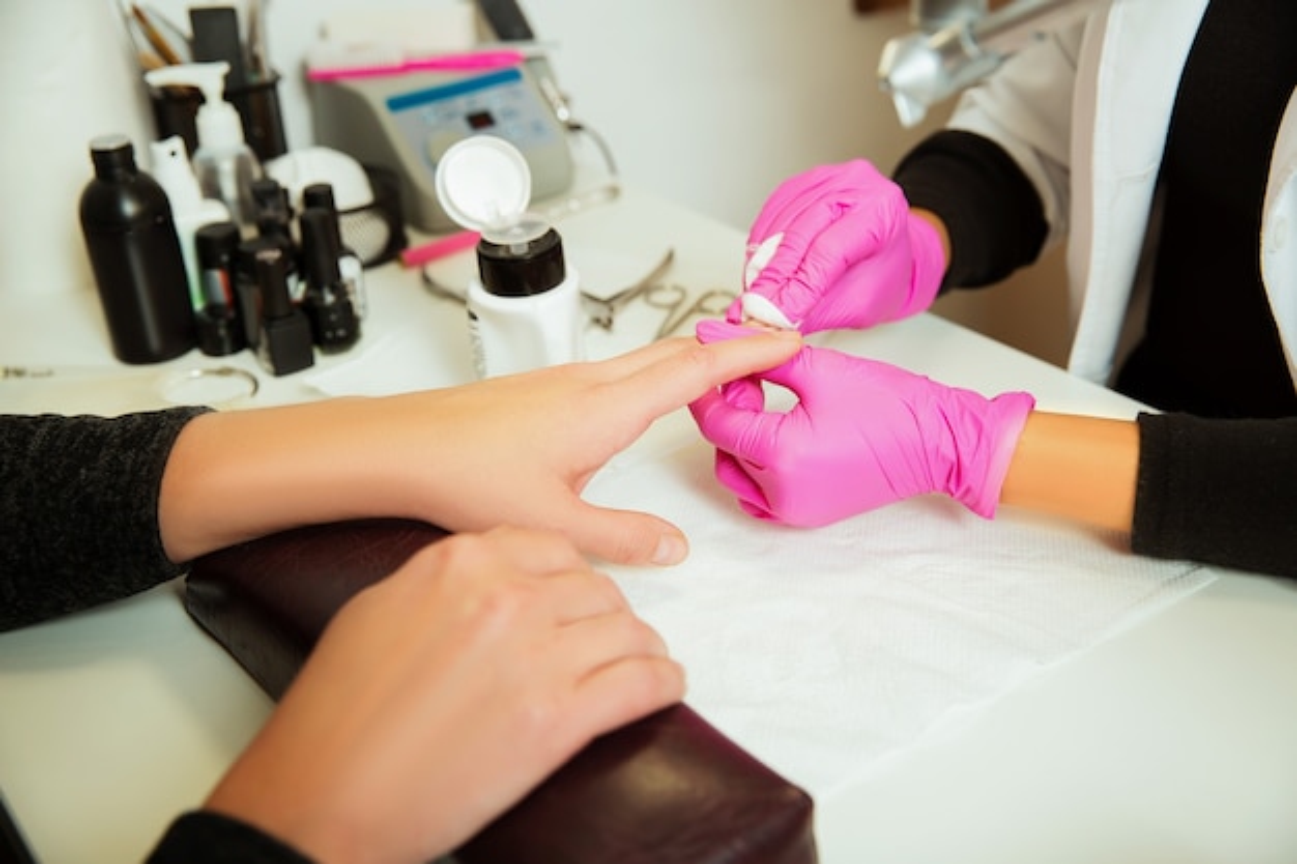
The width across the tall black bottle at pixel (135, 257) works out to 6 cm.
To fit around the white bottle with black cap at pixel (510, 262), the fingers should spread 6 cm.
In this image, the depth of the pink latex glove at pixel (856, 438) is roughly 98 cm.
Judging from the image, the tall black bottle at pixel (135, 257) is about 15 cm long.
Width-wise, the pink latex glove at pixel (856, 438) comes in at 9 cm.
